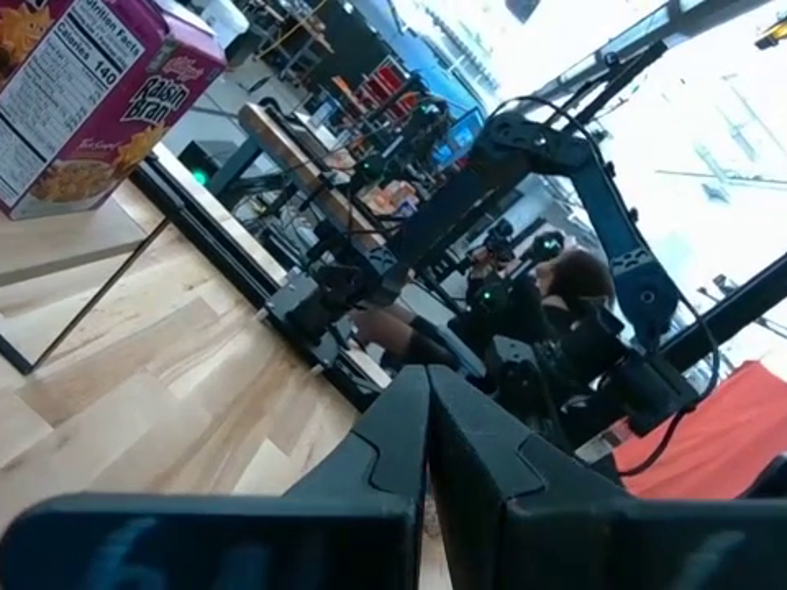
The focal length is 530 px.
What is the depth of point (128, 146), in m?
0.287
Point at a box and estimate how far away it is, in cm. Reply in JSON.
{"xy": [122, 66], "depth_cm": 23.5}
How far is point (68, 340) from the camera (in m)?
0.439
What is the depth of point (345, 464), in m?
0.065
